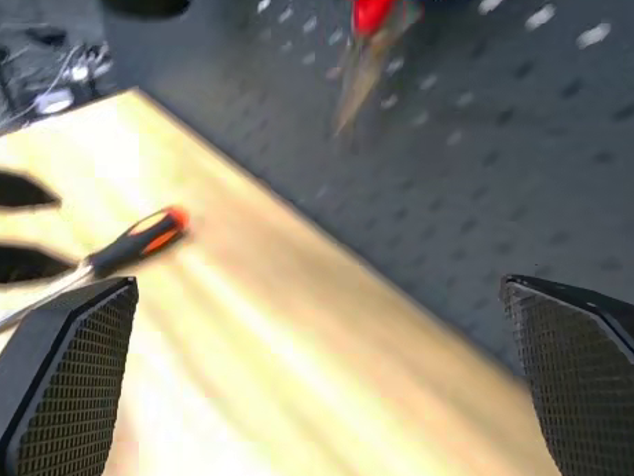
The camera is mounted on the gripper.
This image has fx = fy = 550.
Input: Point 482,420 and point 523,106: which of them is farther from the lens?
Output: Point 482,420 is the more distant one.
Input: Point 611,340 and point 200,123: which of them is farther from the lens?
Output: Point 200,123 is the more distant one.
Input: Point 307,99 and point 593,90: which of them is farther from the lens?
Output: Point 307,99 is the more distant one.
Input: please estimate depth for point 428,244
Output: Roughly 38.8 cm from the viewpoint.
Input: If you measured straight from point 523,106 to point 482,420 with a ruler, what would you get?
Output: Estimated: 18.3 cm.
